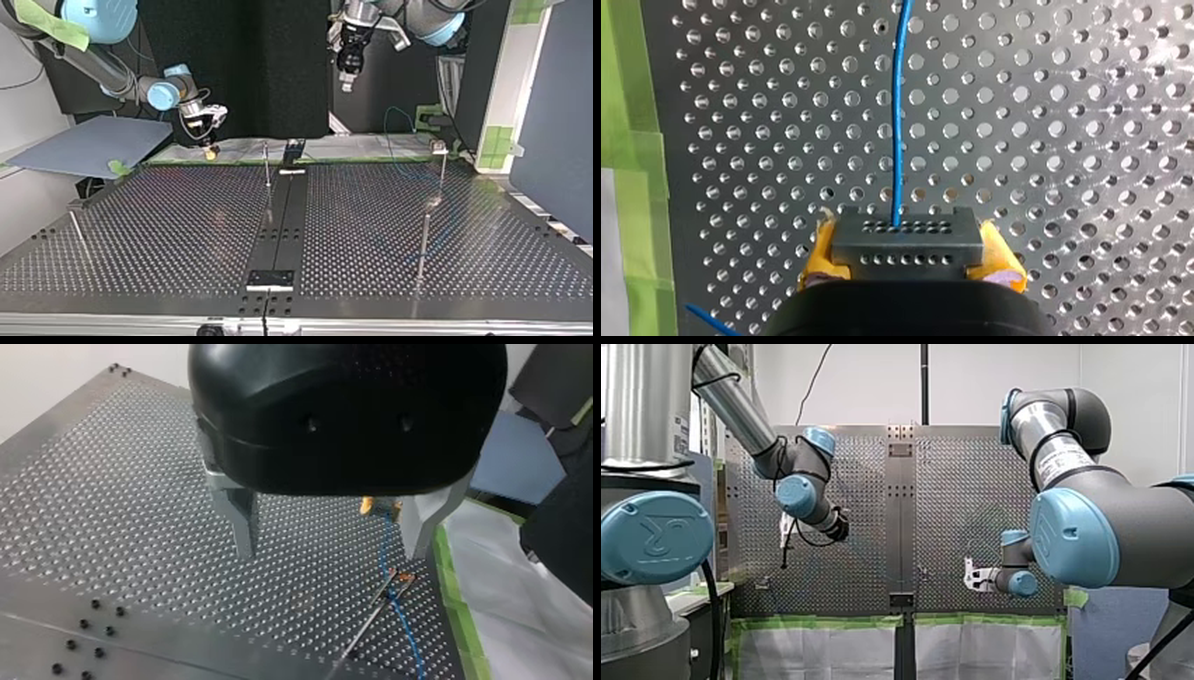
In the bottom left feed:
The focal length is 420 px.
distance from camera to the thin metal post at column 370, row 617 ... 56 cm
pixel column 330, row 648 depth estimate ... 60 cm
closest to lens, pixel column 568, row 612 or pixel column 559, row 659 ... pixel column 559, row 659
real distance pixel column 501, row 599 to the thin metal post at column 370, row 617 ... 43 cm
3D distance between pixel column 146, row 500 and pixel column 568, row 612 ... 90 cm
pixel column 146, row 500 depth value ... 69 cm
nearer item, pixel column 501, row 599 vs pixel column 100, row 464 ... pixel column 100, row 464
